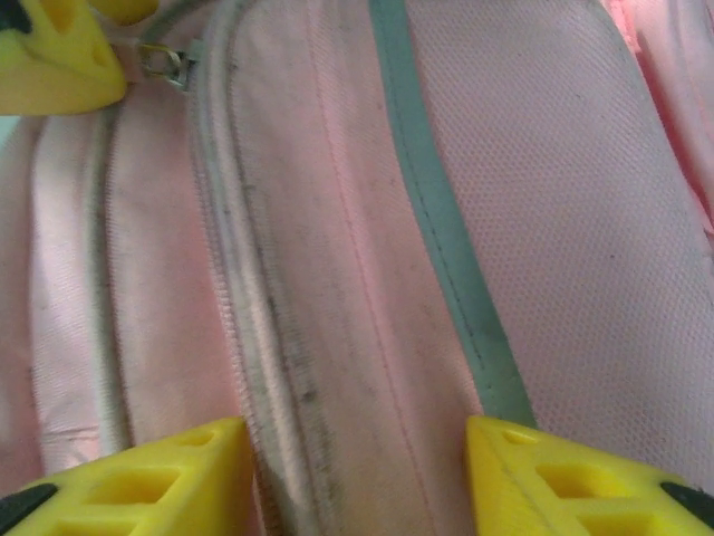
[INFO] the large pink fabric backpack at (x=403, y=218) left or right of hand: right
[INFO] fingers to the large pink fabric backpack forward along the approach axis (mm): 35
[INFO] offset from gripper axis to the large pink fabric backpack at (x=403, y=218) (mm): right by 11, then up by 37
